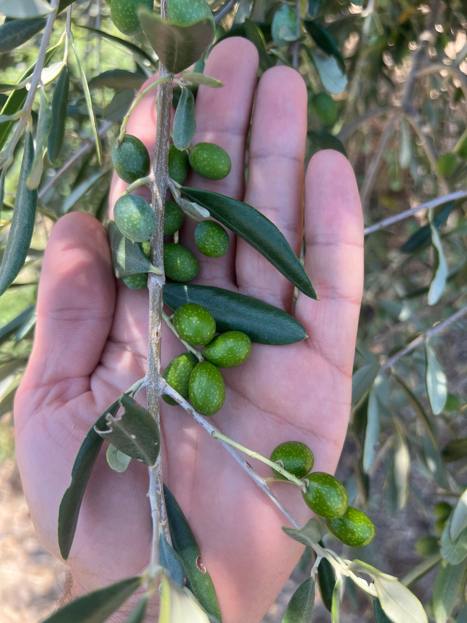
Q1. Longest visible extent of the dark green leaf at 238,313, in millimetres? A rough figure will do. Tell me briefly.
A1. Looks like 48 mm.

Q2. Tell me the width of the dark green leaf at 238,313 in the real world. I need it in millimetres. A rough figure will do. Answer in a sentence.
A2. I'd say 12 mm.

